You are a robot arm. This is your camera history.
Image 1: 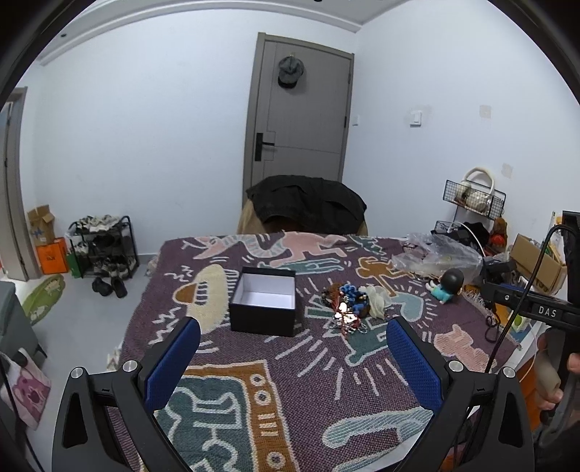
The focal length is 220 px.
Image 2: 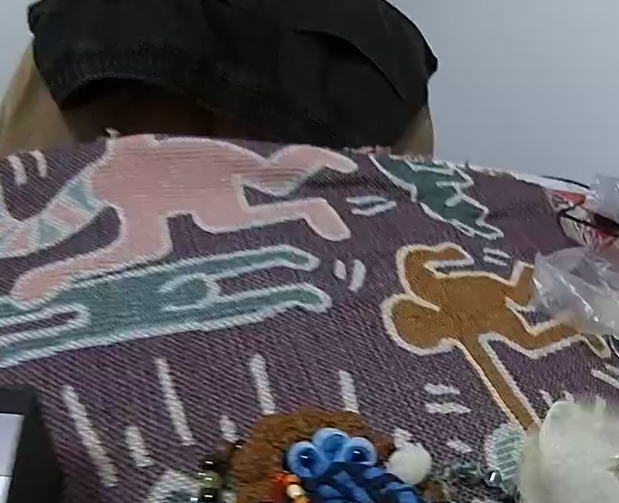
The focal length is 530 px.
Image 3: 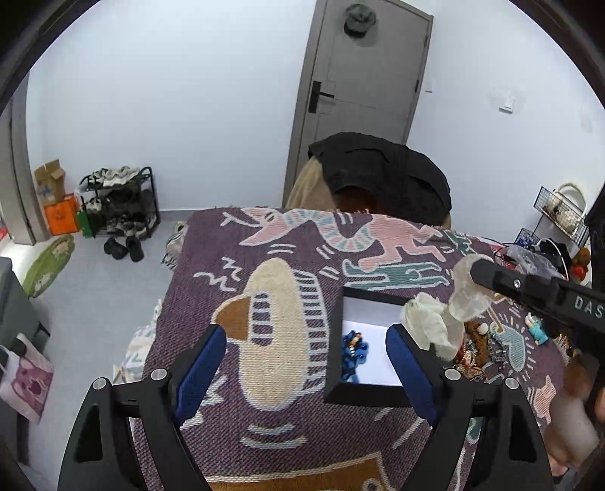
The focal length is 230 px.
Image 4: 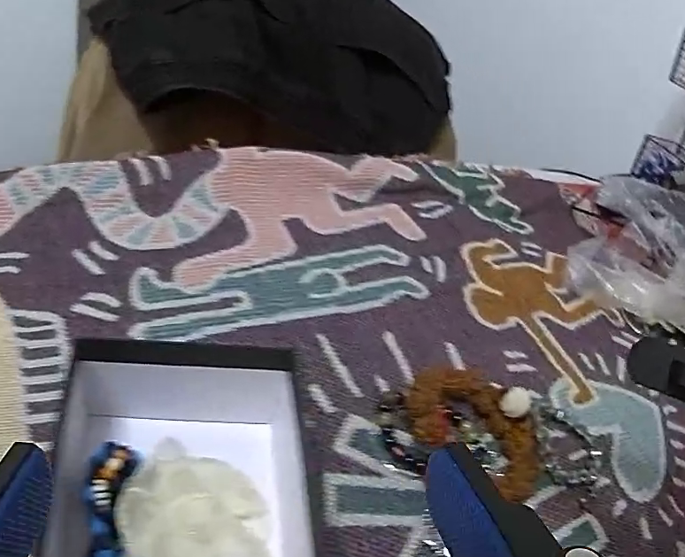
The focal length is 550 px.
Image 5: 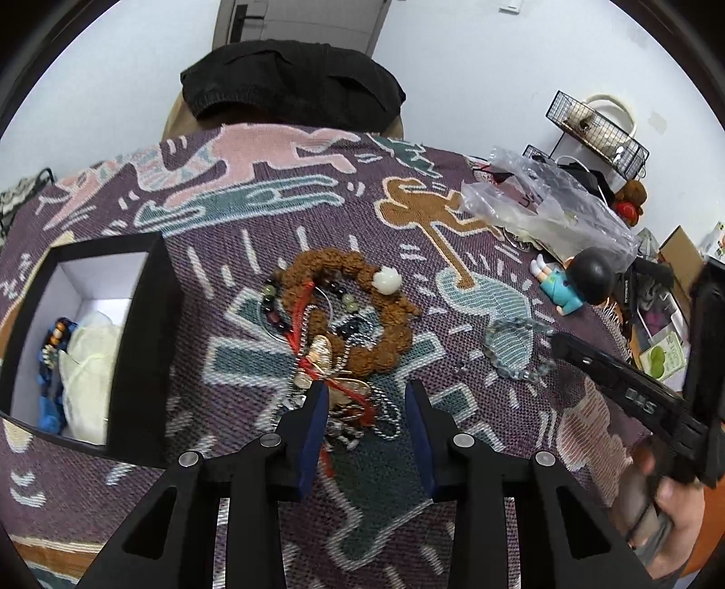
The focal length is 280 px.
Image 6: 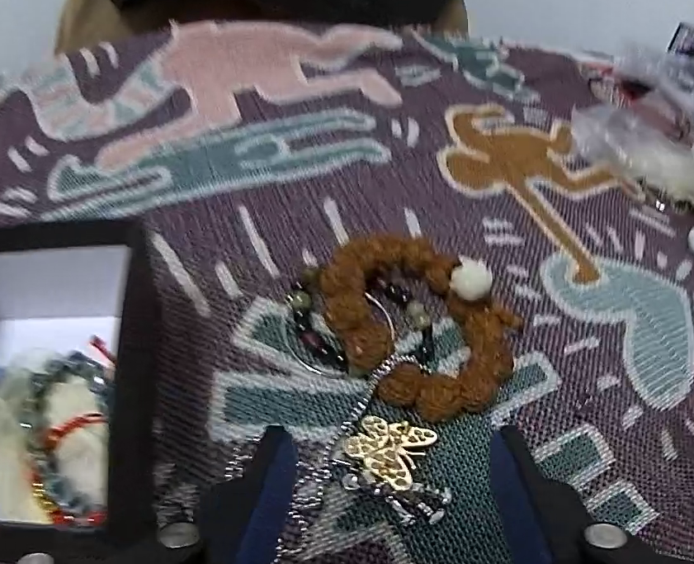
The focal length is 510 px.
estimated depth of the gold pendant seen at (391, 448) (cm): 18
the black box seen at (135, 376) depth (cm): 16
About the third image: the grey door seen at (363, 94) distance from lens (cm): 127
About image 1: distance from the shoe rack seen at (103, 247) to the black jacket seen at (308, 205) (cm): 171
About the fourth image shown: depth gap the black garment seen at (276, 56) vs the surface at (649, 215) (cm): 14
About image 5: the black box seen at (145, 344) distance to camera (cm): 10
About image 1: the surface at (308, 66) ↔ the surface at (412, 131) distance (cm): 107
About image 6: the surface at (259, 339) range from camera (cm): 22
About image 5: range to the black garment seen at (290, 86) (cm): 40
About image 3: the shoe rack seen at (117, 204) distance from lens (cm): 123
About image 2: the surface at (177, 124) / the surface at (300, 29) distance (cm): 17
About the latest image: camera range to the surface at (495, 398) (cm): 21
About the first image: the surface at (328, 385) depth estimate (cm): 27
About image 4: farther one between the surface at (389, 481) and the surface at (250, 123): surface at (250, 123)
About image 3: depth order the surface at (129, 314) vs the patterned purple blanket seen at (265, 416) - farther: surface at (129, 314)
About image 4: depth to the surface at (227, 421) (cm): 27
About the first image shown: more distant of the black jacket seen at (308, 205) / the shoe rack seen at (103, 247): shoe rack
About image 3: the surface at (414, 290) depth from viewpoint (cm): 36
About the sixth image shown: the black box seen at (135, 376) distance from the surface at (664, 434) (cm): 24
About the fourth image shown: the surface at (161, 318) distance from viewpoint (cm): 33
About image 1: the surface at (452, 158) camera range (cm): 83
